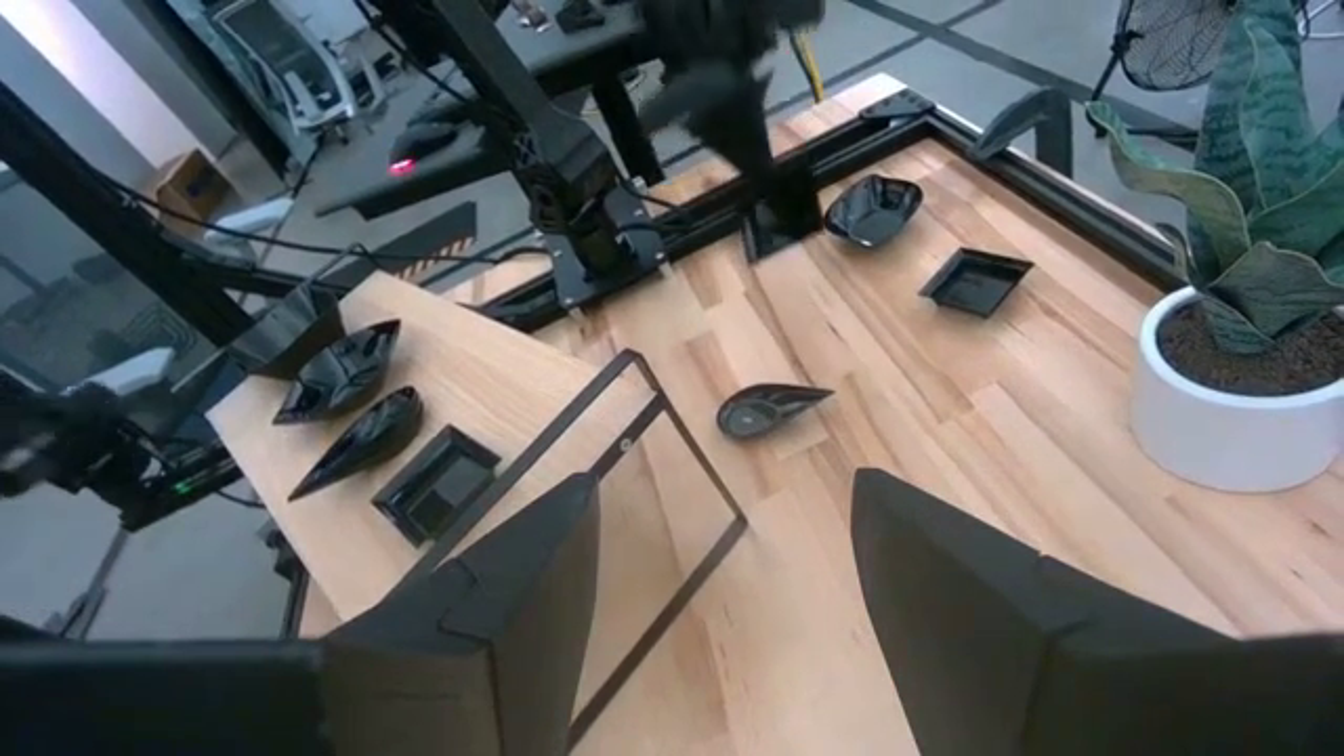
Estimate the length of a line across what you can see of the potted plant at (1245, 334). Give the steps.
True span ≈ 20.9 cm
Opposite edges: (1211, 83), (1266, 489)
Span in the image = sqrt((1266 - 1211)^2 + (489 - 83)^2) = 410 px
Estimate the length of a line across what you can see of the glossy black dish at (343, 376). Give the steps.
True span ≈ 9.0 cm
Opposite edges: (280, 407), (391, 352)
Span in the image = sqrt((391 - 280)^2 + (407 - 352)^2) = 124 px
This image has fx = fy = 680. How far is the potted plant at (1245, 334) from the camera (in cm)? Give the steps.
Depth = focal length * true span / span in the image = 680 * 20.9 / 410 = 34.7 cm
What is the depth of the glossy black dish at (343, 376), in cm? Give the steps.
Depth = focal length * true span / span in the image = 680 * 9.0 / 124 = 49.4 cm
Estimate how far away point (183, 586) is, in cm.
206.2
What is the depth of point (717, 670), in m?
0.410
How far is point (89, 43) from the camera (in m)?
3.643
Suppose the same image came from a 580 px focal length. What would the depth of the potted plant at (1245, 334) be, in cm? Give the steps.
Depth = focal length * true span / span in the image = 580 * 20.9 / 410 = 29.6 cm
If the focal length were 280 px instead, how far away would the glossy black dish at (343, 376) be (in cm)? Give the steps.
Depth = focal length * true span / span in the image = 280 * 9.0 / 124 = 20.3 cm
